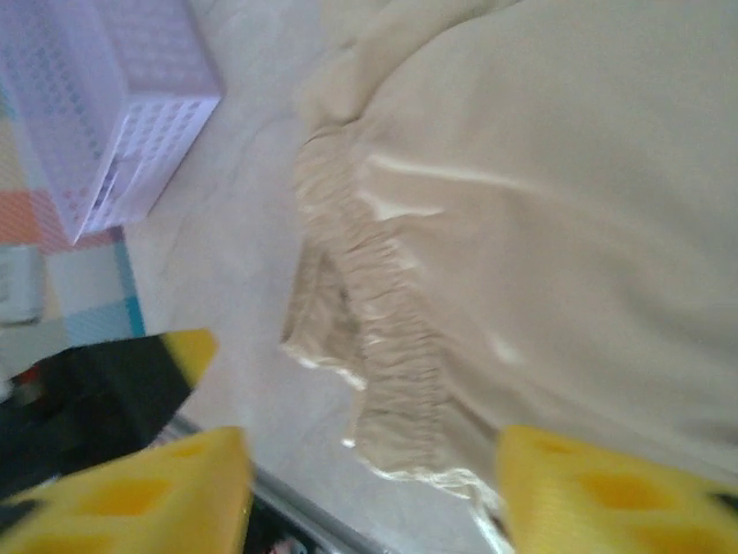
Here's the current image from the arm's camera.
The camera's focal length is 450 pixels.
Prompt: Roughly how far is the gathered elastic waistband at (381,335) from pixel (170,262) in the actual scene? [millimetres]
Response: Around 359 mm

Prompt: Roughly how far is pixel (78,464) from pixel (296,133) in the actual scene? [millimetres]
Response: Around 236 mm

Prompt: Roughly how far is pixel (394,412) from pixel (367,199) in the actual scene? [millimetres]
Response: Around 108 mm

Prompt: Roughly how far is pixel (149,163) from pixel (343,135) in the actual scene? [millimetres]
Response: Around 244 mm

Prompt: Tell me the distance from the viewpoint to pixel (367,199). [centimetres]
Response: Around 21.1 cm

